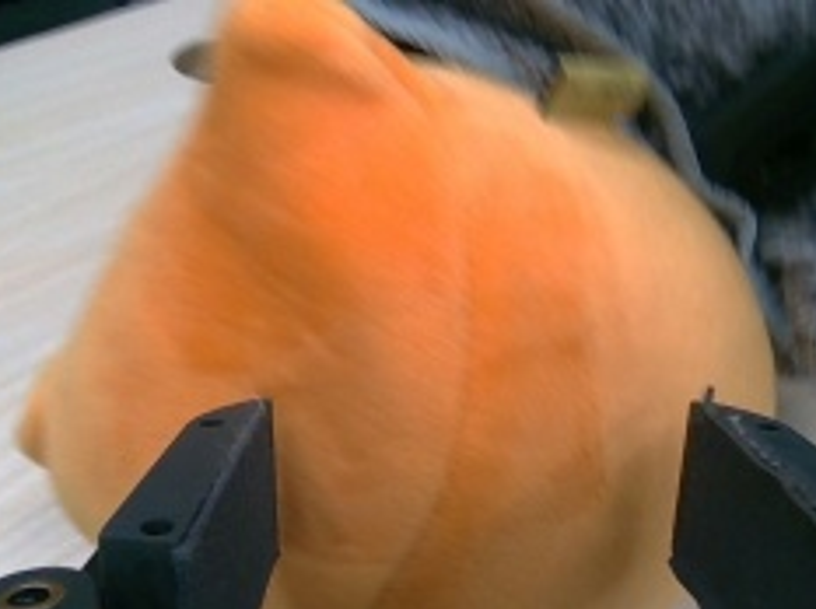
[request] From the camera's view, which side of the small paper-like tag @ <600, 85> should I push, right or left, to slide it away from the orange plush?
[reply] left
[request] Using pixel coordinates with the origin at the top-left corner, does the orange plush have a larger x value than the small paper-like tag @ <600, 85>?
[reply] no
